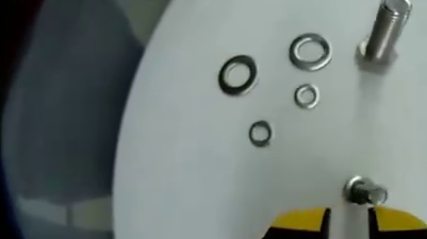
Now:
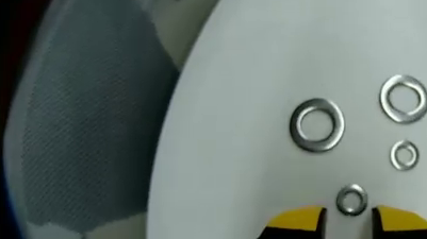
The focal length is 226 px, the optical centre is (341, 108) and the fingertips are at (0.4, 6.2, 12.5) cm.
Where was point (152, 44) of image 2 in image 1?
[123, 33]
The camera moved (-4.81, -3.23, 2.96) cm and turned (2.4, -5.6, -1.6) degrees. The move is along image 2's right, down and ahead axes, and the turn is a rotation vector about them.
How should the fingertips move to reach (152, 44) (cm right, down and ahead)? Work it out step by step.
Match in image 1: (123, 33)
Lens distortion: too large to triangulate
Depth ≈ 16.1 cm
Right of the camera ≈ -19.1 cm
Down from the camera ≈ -6.6 cm
Offset = (right, down, depth) - fingertips = (-19.1, -6.6, 16.1) - (0.4, 6.2, 12.5) = (-19.5, -12.8, 3.6) cm
Would the fingertips close on that exact spot? no
